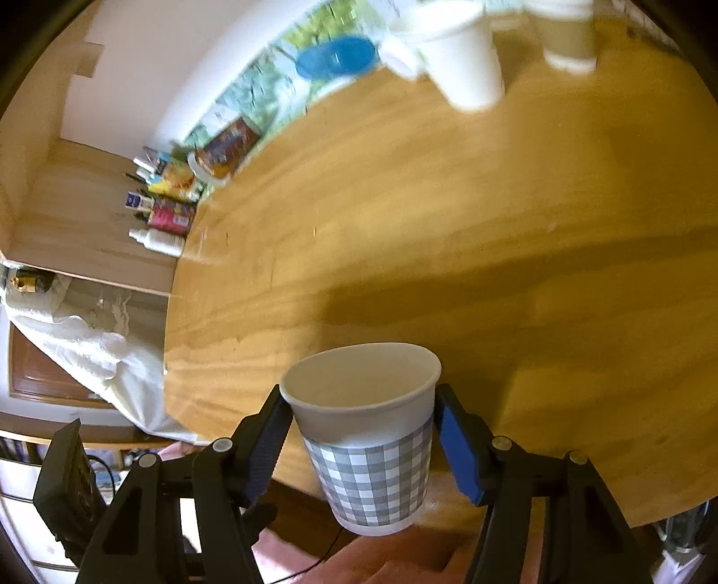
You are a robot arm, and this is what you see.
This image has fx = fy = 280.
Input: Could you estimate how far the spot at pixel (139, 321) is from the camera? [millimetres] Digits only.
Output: 492
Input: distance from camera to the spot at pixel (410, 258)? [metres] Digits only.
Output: 0.178
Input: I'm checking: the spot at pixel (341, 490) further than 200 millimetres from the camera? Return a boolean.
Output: False
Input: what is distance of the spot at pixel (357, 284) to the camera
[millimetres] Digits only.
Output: 200
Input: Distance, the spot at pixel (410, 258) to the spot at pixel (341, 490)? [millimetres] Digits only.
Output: 142
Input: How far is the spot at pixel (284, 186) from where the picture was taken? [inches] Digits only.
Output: 11.1
